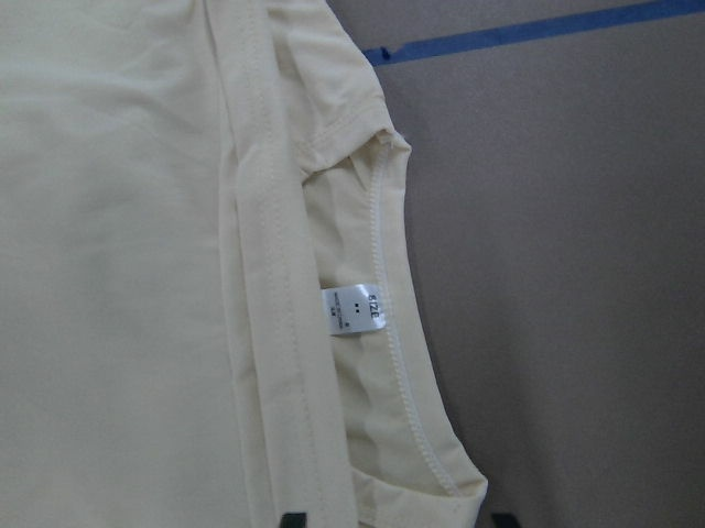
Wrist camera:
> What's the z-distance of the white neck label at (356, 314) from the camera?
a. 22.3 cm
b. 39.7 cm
a
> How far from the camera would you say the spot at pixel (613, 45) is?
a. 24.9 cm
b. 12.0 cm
a
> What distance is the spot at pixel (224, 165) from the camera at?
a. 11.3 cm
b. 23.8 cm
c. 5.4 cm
b
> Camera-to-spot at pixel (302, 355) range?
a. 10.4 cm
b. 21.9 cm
b
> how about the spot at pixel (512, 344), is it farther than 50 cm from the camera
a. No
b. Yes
a
